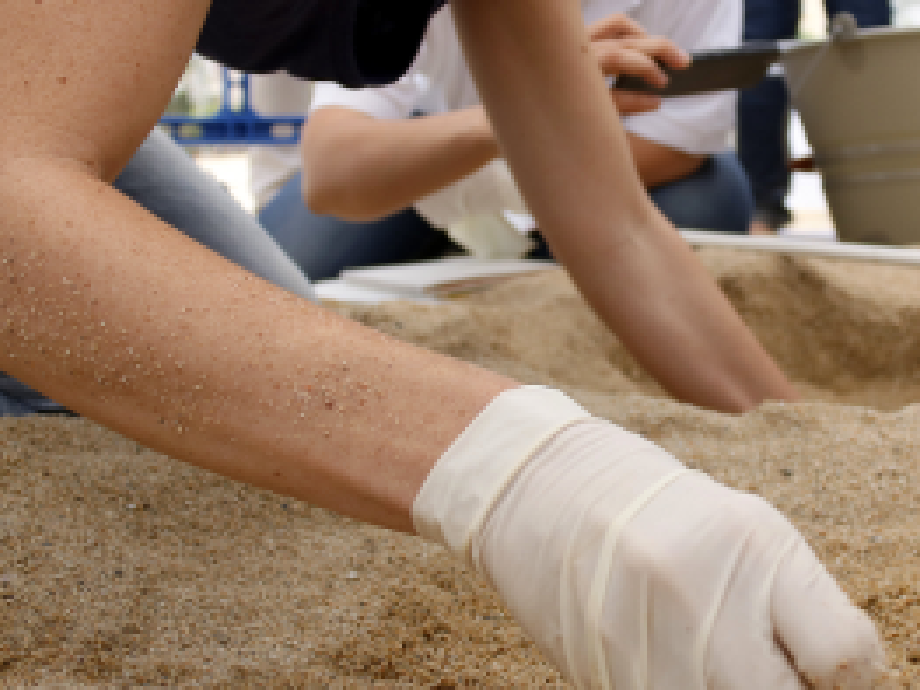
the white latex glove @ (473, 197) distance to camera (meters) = 1.7
